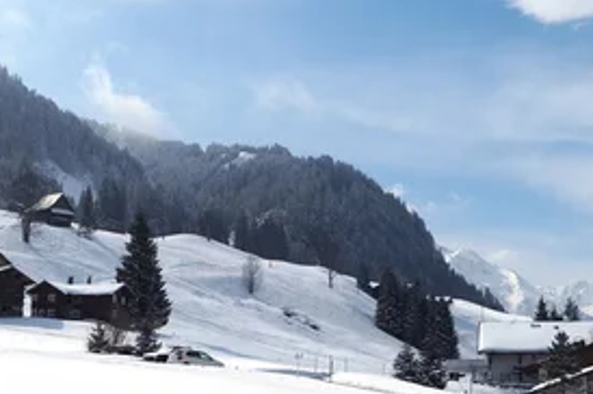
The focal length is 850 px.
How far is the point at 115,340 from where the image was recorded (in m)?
54.5

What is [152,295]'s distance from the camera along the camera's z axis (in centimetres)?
7487

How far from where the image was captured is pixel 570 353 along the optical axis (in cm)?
7576

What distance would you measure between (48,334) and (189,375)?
1543 inches

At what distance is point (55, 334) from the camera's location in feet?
217

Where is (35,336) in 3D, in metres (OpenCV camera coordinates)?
(-18.61, 9.91, 61.48)

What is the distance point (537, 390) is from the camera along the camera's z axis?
65572mm

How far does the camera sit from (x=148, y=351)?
53401mm

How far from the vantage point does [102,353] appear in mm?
49362

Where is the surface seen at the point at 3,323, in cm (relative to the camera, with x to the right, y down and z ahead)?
(-2435, 1045, 7152)

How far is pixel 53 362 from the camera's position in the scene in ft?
103

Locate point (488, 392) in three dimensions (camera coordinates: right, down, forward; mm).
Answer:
(16362, 16650, 73087)

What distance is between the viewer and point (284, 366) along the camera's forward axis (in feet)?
211
